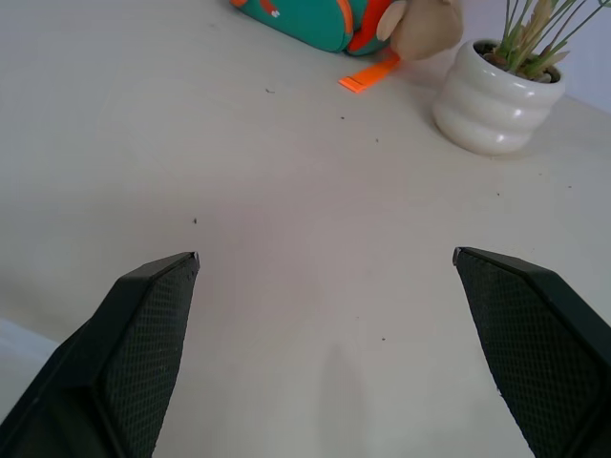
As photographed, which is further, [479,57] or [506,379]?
[479,57]

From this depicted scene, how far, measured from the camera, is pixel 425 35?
408 millimetres

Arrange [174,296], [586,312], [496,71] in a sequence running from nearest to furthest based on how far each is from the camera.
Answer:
[586,312] < [174,296] < [496,71]

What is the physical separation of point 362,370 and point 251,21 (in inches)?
17.74

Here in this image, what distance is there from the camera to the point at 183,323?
3.63 inches

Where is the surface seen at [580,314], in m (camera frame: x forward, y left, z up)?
(0.065, -0.050, -0.015)

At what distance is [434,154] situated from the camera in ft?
1.206

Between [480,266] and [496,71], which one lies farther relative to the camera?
[496,71]

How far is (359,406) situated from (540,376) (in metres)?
0.136

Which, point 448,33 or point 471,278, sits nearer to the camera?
point 471,278

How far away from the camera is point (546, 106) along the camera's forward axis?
13.96 inches

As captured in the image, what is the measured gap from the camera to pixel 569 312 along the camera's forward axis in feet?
0.212

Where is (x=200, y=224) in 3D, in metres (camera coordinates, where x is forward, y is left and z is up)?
(0.243, 0.062, 0.002)

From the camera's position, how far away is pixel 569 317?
0.064m

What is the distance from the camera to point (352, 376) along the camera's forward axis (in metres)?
0.198

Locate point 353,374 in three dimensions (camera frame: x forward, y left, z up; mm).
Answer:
(199, -30, -78)

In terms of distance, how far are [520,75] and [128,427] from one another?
42.4cm

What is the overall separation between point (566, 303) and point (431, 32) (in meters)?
0.420

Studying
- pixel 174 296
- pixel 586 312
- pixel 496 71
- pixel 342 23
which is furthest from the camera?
pixel 342 23

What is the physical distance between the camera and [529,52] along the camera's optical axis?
0.350 m

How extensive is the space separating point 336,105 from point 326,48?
0.117 metres

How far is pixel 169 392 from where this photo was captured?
81 mm

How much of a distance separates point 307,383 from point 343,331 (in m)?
0.037
